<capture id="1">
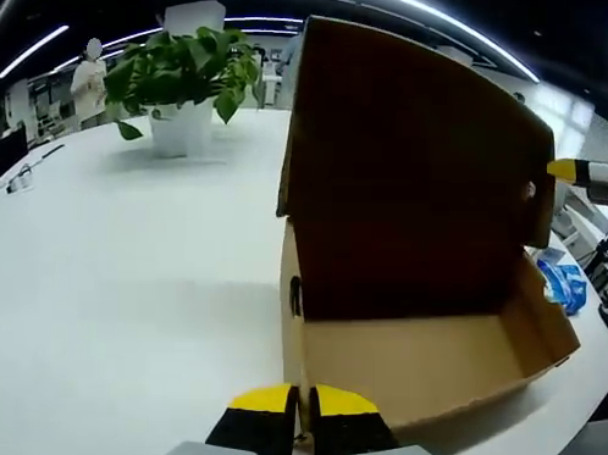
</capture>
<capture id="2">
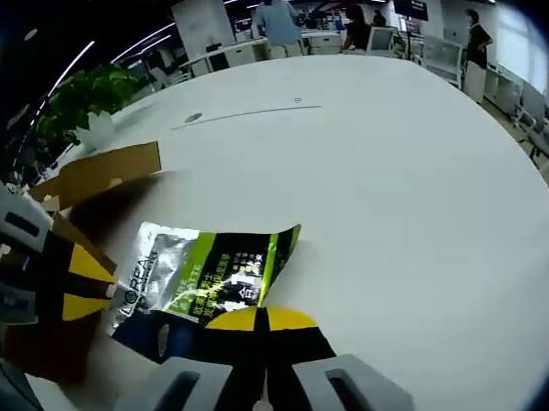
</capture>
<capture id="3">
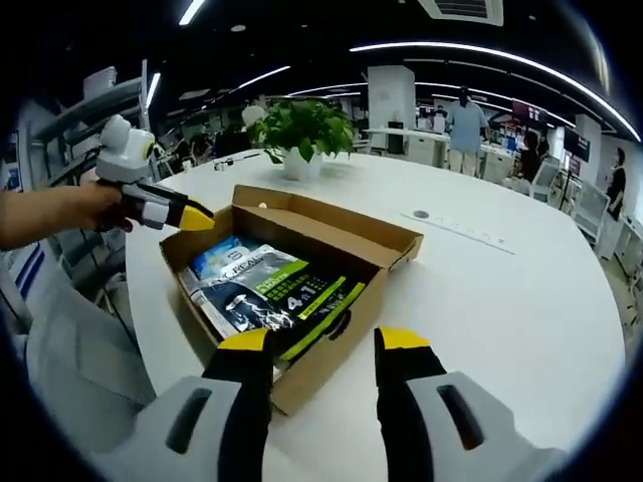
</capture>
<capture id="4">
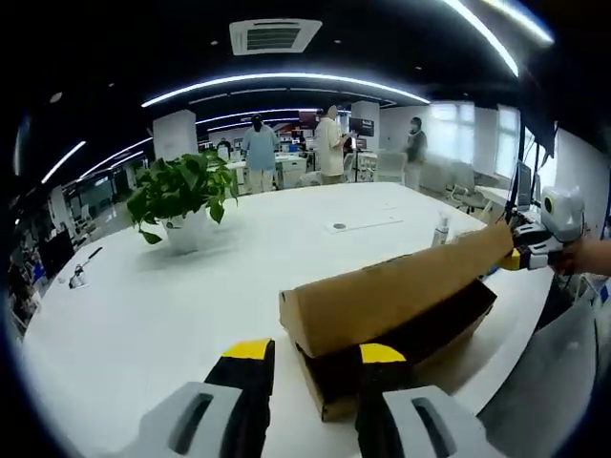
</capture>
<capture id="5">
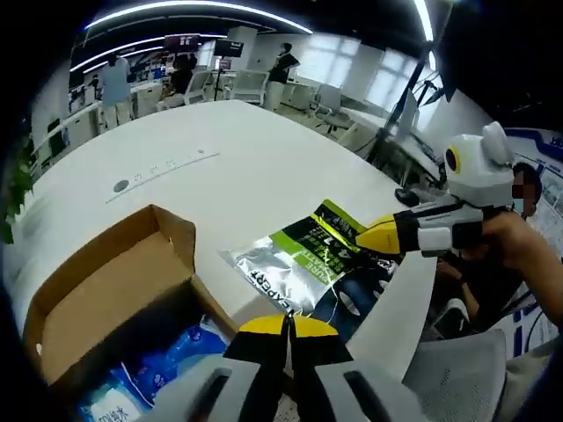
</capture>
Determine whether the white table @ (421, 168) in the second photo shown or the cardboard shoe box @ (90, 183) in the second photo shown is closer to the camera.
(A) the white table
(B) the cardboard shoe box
(B)
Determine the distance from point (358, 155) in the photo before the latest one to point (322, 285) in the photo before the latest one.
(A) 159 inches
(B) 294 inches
(A)
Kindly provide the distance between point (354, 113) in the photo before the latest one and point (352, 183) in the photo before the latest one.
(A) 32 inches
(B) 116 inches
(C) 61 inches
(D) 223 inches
(D)
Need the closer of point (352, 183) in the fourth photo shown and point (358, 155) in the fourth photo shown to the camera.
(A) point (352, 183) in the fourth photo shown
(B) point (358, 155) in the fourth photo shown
(A)
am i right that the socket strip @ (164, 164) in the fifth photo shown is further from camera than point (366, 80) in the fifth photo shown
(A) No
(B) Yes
(A)
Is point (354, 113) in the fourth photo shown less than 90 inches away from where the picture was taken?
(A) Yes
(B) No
(B)
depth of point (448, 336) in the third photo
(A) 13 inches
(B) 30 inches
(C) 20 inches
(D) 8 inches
(D)
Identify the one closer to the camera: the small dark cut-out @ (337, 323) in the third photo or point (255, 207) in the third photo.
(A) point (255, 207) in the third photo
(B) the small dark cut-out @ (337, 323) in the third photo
(B)
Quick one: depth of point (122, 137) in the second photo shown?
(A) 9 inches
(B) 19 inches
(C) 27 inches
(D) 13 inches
(B)
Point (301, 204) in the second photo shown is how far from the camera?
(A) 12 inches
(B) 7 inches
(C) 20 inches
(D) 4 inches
(B)
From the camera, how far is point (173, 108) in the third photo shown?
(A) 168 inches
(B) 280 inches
(A)
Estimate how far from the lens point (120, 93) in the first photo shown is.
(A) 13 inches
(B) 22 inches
(A)
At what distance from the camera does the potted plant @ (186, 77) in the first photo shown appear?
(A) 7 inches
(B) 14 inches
(B)
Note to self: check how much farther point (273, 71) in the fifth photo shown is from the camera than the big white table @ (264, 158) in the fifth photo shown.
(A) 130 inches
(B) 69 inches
(B)
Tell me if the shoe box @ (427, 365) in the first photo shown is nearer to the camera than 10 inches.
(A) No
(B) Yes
(B)
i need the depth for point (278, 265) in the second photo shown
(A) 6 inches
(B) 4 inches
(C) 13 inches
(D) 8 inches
(A)
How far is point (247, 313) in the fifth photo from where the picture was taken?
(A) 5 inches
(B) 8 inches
(B)
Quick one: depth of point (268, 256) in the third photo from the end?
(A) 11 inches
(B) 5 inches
(A)
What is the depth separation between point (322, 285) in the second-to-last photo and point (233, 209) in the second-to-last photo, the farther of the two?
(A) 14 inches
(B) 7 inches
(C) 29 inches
(C)
